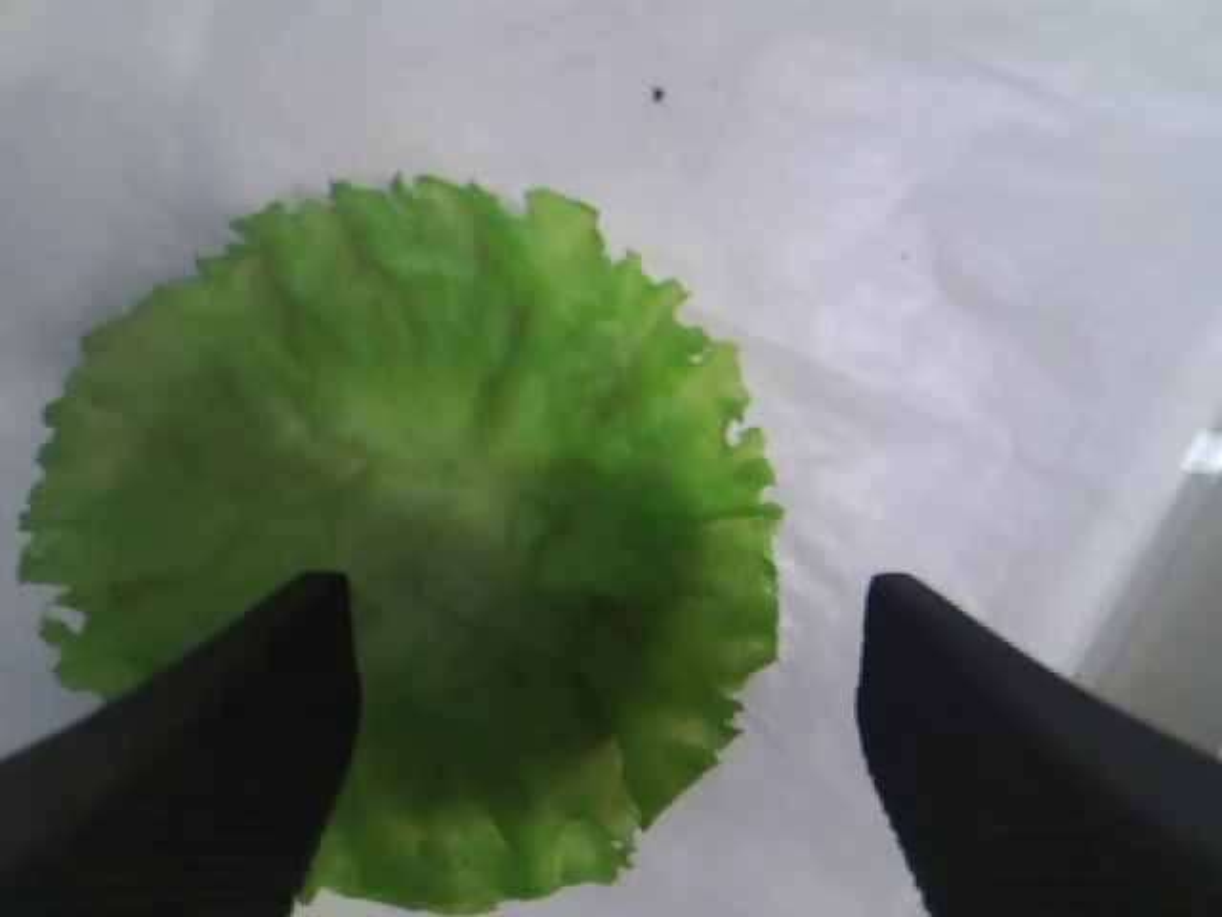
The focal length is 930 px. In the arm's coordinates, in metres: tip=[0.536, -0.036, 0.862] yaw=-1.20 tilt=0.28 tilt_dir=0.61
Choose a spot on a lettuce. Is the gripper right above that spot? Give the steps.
Lettuce: pixel (411, 528)
Where the gripper would land: (622, 573)
Error right in the image: about -0.034 m
Error up in the image: about 0.007 m
Image right, in the arm's axes = (cos(yaw), sin(yaw)) = (cos(-1.20), sin(-1.20)) = (0.362, -0.932)
Image up, in the arm's axes = (-sin(yaw), cos(yaw)) = (0.932, 0.362)
Move = error right * image right + error up * image up = -0.034 * (0.362, -0.932) + 0.007 * (0.932, 0.362) = (-0.006, 0.034) m
Goal = tip + move = (0.536, -0.036) + (-0.006, 0.034) = (0.530, -0.002) m
Length of the move = sqrt((-0.006)^2 + 0.034^2) = 0.035 m
Lined up (within 0.02 m)? 0.035 >= 0.02, so no
